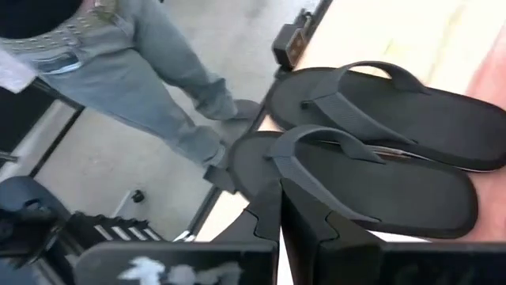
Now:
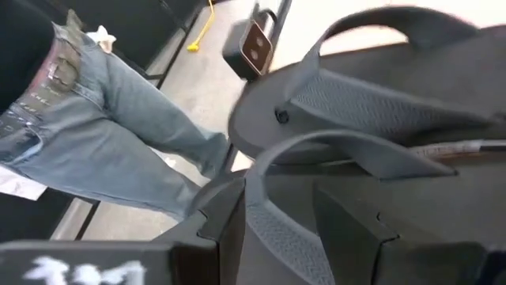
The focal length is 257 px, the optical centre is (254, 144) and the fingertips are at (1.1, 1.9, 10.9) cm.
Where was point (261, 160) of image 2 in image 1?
[292, 133]
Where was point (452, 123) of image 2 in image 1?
[392, 139]
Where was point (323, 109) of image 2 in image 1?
[331, 113]
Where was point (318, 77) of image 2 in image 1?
[334, 95]
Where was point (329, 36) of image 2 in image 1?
[351, 66]
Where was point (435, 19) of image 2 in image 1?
[408, 77]
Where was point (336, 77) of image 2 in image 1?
[344, 100]
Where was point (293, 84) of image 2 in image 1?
[318, 92]
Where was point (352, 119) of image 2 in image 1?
[345, 124]
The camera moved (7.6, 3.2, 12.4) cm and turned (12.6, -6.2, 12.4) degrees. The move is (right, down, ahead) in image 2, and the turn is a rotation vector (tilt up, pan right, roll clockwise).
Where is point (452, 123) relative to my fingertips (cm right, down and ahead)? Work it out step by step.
In image 1: (392, 139)
Lens distortion: small
Without the rotation = (392, 139) rotated by (-12.6, 6.2, -12.4) degrees = (433, 162)
Shift in y = 162 - 123 = 39 px
Pixels from centre = 162 - 144 = 18 px
Depth = (focal length * move down - pixels from centre * move ahead) / shift = (257 * 3.2 - 18 * 12.4) / 39 = (822.4 - 223.2) / 39 = 599.2 / 39 = 15.4 cm
Right of the camera: about 12.1 cm
Down from the camera: about -1.2 cm
Offset = (right, down, depth) - fingertips = (12.1, -1.2, 15.4) - (1.1, 1.9, 10.9) = (11.0, -3.1, 4.5) cm
Between the fingers? no
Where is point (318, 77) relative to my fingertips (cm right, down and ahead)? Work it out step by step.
In image 1: (334, 95)
Lens distortion: small
Without the rotation = (334, 95) rotated by (-12.6, 6.2, -12.4) degrees = (356, 132)
Shift in y = 132 - 77 = 55 px
Pixels from centre = 132 - 144 = -12 px
Depth = (focal length * move down - pixels from centre * move ahead) / shift = (257 * 3.2 - (-12) * 12.4) / 55 = (822.4 - (-148.8)) / 55 = 971.2 / 55 = 17.7 cm
Right of the camera = (x - centre x) * depth / focal length = (318 - 254) * 17.7 / 257 = 4.4 cm
Down from the camera = (y - centre y) * depth / focal length = (77 - 144) * 17.7 / 257 = -4.6 cm
Offset = (right, down, depth) - fingertips = (4.4, -4.6, 17.7) - (1.1, 1.9, 10.9) = (3.3, -6.5, 6.8) cm
Between the fingers? no
